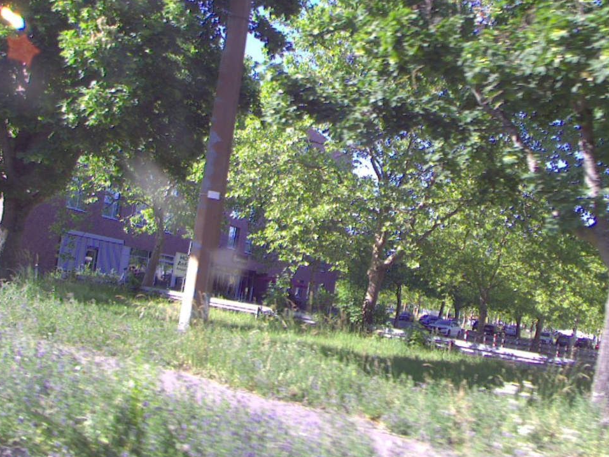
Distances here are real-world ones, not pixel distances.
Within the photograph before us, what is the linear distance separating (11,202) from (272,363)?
8024 mm

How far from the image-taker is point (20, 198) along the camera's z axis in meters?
13.3

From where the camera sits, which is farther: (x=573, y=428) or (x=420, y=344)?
(x=420, y=344)

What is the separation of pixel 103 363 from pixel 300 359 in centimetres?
277

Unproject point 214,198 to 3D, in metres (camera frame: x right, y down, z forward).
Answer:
(-1.55, -0.47, 10.81)

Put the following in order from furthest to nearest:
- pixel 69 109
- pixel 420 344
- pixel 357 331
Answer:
1. pixel 357 331
2. pixel 420 344
3. pixel 69 109

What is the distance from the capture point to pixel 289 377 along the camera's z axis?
7.93m

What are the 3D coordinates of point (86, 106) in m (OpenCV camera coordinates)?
(-3.21, -1.71, 9.37)

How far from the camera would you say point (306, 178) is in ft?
77.7

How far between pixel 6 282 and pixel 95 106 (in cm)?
592

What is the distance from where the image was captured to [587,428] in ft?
22.8

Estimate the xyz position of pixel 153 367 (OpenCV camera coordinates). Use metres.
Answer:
(-2.19, 1.94, 8.94)

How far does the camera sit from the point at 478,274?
105ft

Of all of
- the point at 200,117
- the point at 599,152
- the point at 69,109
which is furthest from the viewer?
the point at 200,117

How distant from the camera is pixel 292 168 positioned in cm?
2452

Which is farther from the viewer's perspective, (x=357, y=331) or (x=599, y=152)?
(x=357, y=331)

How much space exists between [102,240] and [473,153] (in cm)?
3797

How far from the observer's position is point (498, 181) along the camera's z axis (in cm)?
1101

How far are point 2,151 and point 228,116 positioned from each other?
582 cm

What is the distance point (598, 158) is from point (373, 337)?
14354 millimetres

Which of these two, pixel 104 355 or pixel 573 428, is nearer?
pixel 573 428

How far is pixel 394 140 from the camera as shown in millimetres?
8437

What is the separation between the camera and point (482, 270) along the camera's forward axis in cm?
3225
